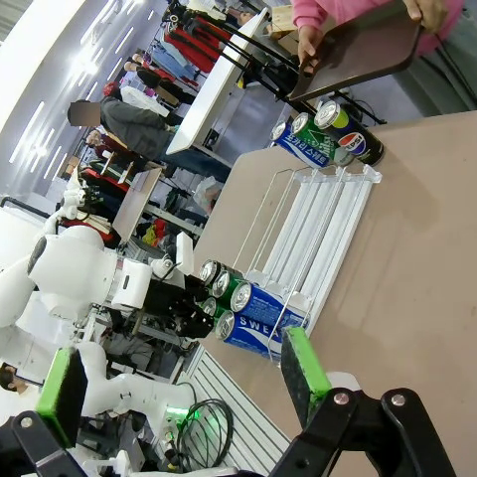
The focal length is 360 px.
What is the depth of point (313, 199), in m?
0.735
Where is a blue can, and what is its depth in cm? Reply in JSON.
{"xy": [282, 136], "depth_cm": 71.4}
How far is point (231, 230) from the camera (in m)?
1.046
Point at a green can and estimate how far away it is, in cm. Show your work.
Position in the image: (223, 287)
Edge pixels: (217, 299), (234, 274)
Size in the image = √((234 - 217)² + (299 - 274)²) = 30 px
Actual size ≈ 5.3 cm
Depth = focal length · actual size / size in the image = 360 · 5.3 / 30 = 63.6 cm
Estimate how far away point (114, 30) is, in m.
4.758
